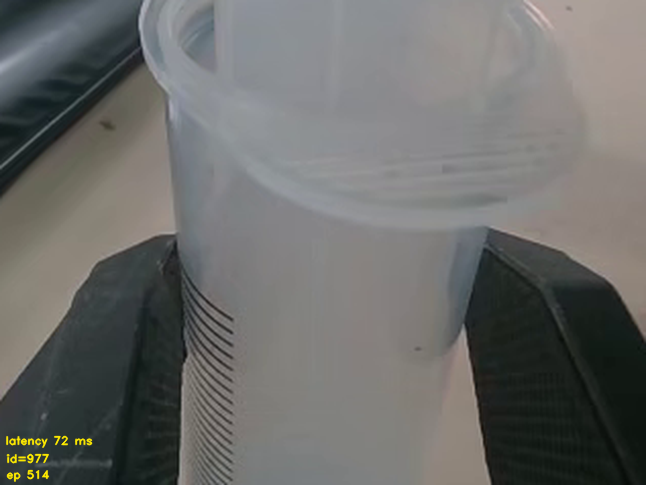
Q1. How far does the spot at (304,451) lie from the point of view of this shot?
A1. roughly 0.094 metres

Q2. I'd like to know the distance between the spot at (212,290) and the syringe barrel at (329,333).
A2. roughly 0.013 metres

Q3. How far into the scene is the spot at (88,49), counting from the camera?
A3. roughly 0.371 metres

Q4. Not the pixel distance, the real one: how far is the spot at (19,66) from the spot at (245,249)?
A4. roughly 0.312 metres

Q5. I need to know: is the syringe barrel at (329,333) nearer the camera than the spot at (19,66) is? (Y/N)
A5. Y

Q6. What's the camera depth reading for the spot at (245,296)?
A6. roughly 0.084 metres

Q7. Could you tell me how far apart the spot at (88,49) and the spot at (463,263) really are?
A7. roughly 0.325 metres

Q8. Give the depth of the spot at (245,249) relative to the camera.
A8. roughly 0.080 metres

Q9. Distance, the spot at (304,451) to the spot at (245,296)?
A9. roughly 0.022 metres

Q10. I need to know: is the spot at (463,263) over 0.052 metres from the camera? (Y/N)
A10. Y

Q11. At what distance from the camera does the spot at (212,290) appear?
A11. roughly 0.087 metres

